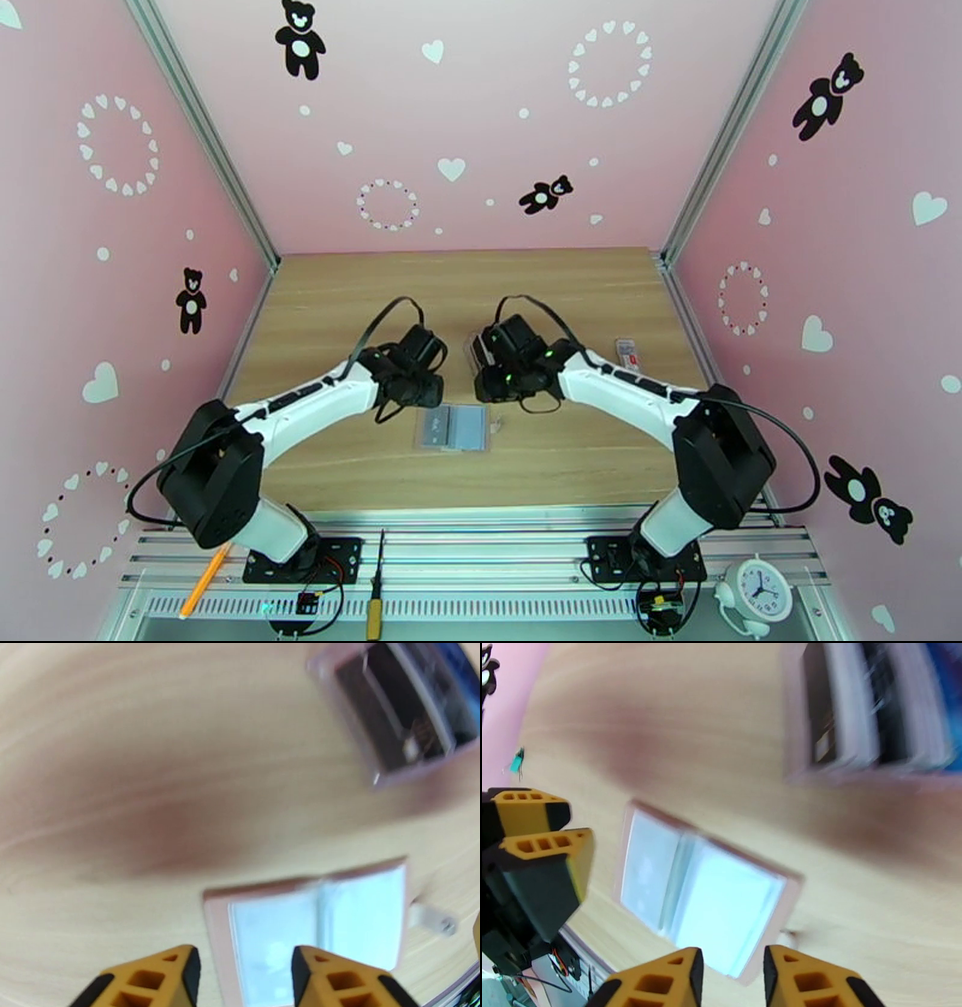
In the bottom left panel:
**Question:** how far away is the point at 249,858 from the rack at 417,764
**Answer:** around 5.0 in

**Question:** What's the as-the-crow-flies distance from the point at 340,807 to the point at 198,698?
**Answer:** around 4.7 in

**Question:** Tell me the distance between the camera and the rack at 417,764.
**Answer:** around 5.2 in

**Question:** How far is it from the point at 362,759 over to the point at 107,659?
**Answer:** around 8.3 in

**Question:** Give an estimate of the distance between the point at 323,933 and the point at 312,770.
**Answer:** around 4.4 in

**Question:** At what distance from the camera does the point at 362,759 appear?
**Answer:** around 6.5 in

**Question:** The point at 323,933 — depth?
**Answer:** around 6.4 in

**Question:** Work out how far the point at 312,770 is from the camera's viewpoint.
**Answer:** around 6.4 in

